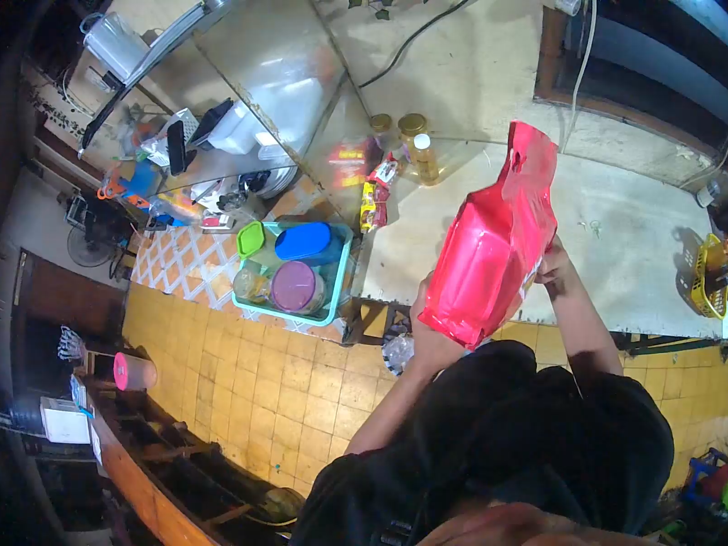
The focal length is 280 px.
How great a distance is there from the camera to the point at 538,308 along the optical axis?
595mm

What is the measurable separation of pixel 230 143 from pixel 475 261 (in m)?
0.63

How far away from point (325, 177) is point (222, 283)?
563 mm

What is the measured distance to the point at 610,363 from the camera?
28.3cm

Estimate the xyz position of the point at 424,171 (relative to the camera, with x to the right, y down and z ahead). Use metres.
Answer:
(0.162, -0.277, 0.717)

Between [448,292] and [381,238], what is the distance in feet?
1.88

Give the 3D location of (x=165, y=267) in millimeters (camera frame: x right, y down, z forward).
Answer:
(-1005, -31, 1160)

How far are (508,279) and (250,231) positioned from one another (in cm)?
72.7

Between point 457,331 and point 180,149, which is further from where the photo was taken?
point 180,149

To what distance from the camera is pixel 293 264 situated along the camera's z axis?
760 millimetres

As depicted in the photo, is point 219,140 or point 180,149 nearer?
point 219,140

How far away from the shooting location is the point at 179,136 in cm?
65.4

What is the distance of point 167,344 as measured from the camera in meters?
2.16

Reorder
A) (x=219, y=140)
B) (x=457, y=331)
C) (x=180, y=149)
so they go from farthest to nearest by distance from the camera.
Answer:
(x=180, y=149) > (x=219, y=140) > (x=457, y=331)

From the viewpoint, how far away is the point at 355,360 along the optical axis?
148.4 centimetres

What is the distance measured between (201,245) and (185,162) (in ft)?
1.57

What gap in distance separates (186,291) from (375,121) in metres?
1.03

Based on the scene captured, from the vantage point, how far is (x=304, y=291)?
0.75m

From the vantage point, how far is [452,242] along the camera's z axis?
0.23 meters

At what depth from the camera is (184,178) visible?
2.830 ft

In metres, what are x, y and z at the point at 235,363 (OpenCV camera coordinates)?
(-0.902, 0.626, 1.745)

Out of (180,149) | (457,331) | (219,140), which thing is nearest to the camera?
(457,331)
